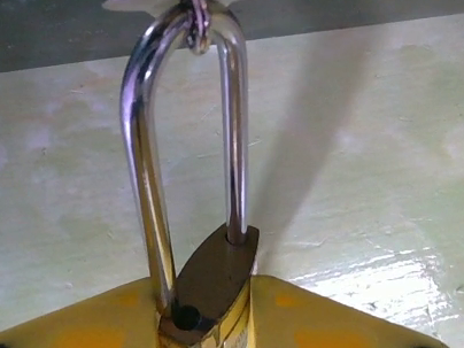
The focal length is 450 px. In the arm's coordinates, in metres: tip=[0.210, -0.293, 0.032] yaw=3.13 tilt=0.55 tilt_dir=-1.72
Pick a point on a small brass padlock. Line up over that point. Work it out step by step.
Small brass padlock: at (219, 279)
Where the gripper would land: (207, 272)
Offset right in the image: about 0.002 m
Offset up in the image: about 0.001 m
Image right, in the arm's axes = (cos(yaw), sin(yaw)) = (cos(3.13), sin(3.13)) = (-1.000, 0.012)
Image up, in the arm's axes = (-sin(yaw), cos(yaw)) = (-0.012, -1.000)
Move = offset right * image right + offset up * image up = 0.002 * (-1.000, 0.012) + 0.001 * (-0.012, -1.000) = (-0.002, -0.001) m
New position = tip + move = (0.210, -0.293) + (-0.002, -0.001) = (0.208, -0.294) m
Distance to move = sqrt((-0.002)^2 + (-0.001)^2) = 0.002 m
Lined up before the move (within 0.02 m)? 0.002 < 0.02, so yes
